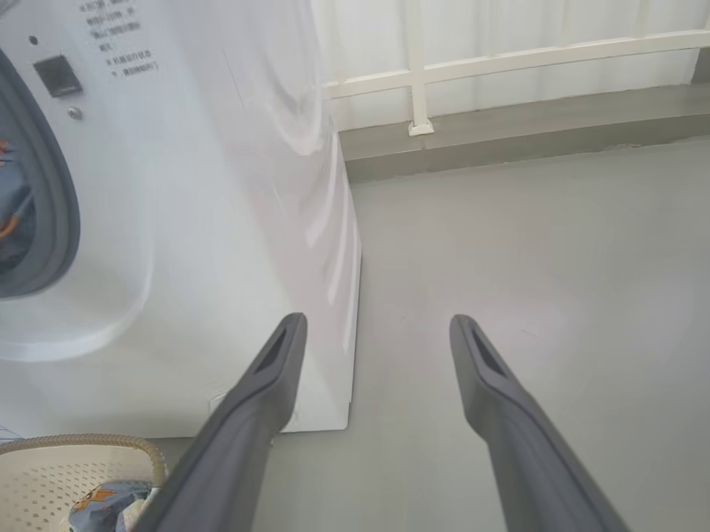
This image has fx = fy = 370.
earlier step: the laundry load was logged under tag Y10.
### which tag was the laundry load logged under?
it was logged under tag Y10.

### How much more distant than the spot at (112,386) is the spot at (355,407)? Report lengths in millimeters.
89 mm

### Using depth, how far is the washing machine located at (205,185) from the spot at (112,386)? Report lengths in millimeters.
305 mm

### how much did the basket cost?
can't tell from the photo

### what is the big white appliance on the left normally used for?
washing clothes

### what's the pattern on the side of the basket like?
it's covered in rows of little holes.

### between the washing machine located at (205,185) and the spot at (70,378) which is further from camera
the spot at (70,378)

